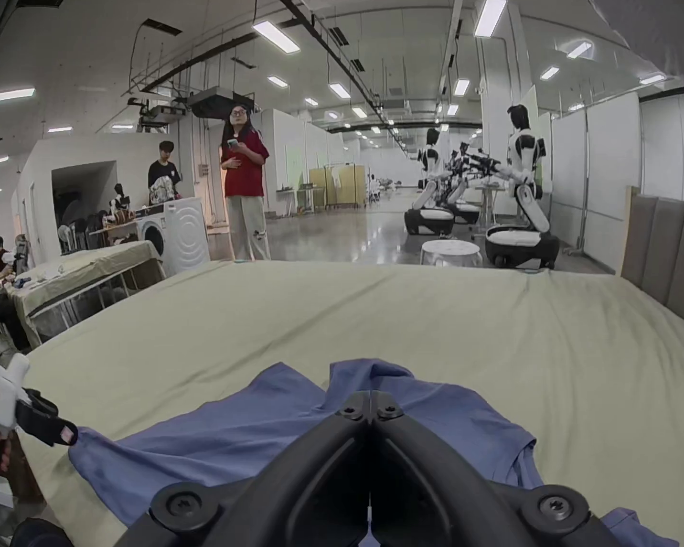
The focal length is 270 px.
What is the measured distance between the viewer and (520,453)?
0.771 ft

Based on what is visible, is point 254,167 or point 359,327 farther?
point 254,167

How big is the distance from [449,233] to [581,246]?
1.789m

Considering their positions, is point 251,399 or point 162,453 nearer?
point 162,453

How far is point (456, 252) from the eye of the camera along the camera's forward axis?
1.226 meters

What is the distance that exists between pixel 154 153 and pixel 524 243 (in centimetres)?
844.8

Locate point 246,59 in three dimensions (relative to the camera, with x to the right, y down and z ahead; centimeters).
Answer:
(-287.7, -600.4, 587.8)

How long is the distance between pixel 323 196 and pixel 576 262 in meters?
6.593

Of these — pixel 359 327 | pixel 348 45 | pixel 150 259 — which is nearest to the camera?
pixel 359 327

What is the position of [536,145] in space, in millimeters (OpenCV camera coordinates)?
(1598, -1104, 1719)

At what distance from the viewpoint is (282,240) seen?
4.264m

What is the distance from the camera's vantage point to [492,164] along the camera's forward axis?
190.5 cm

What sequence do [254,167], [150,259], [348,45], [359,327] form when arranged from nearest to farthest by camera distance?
[359,327]
[150,259]
[254,167]
[348,45]

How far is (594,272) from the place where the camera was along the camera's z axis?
1.851 metres

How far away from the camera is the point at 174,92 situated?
215.79 inches

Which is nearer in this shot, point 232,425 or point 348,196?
point 232,425

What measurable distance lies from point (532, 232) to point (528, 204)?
256mm

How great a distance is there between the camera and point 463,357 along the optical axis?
45.2 cm

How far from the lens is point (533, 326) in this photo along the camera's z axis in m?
0.508

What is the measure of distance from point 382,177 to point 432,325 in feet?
24.013

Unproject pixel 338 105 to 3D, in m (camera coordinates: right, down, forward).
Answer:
(-0.216, -5.207, 7.410)

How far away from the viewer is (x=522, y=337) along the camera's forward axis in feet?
1.569

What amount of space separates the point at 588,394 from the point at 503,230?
2355mm
